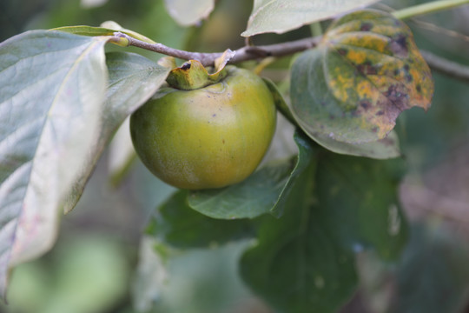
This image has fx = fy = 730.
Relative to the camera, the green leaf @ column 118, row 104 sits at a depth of 27.1 cm.
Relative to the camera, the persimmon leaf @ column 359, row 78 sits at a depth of 32.7 cm.
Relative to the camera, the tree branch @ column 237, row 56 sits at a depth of 32.9 cm.
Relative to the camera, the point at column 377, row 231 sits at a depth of 41.4 cm.
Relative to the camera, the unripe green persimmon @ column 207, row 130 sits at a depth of 29.5 cm.
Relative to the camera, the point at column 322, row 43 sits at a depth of 35.1 cm.
